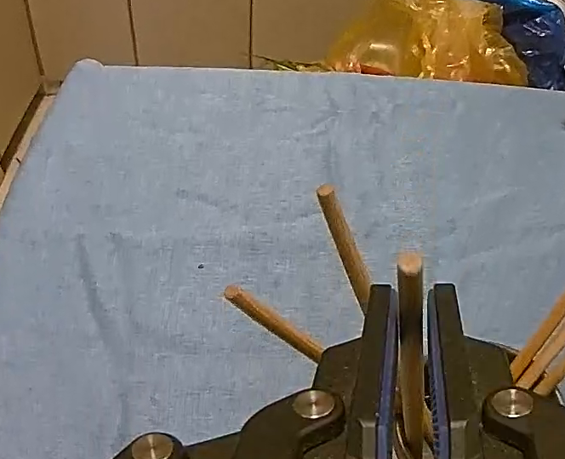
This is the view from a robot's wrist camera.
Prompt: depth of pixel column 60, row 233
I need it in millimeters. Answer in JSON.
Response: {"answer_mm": 392}

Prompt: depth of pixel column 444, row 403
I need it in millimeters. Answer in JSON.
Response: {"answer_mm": 80}

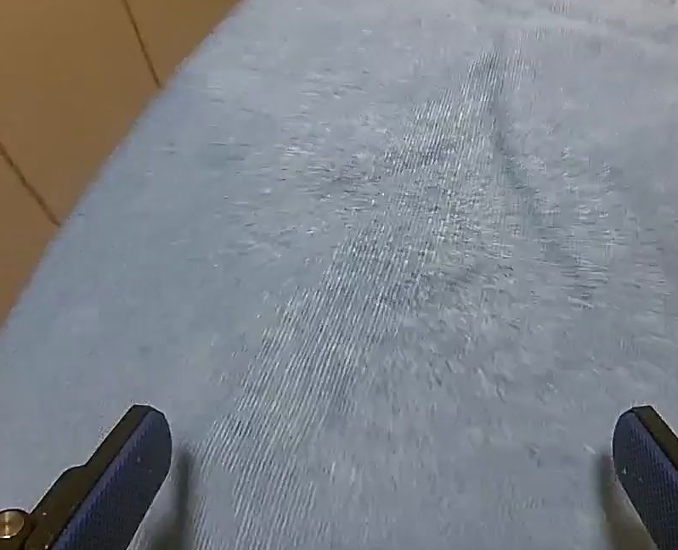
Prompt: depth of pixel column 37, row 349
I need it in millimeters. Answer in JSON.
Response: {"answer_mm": 136}

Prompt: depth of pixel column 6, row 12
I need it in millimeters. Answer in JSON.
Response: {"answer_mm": 625}

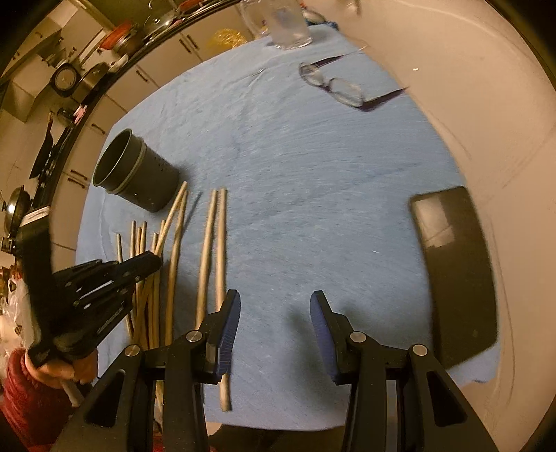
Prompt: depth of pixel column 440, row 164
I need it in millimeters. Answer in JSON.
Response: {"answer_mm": 167}

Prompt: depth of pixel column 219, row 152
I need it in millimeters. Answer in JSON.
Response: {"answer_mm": 259}

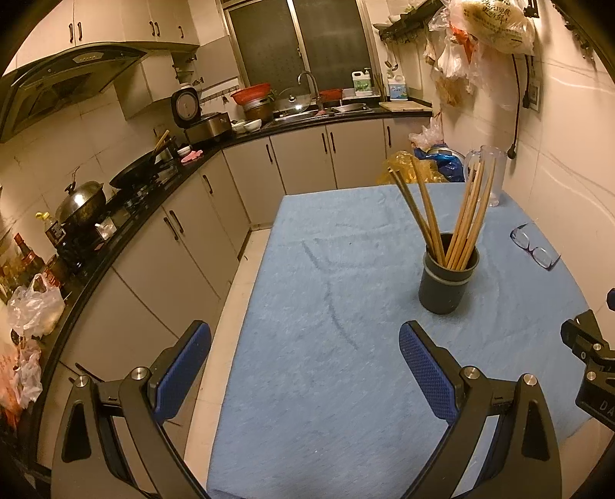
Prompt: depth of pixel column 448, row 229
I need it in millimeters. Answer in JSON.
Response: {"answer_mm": 453}

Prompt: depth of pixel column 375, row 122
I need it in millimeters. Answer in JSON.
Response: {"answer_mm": 1254}

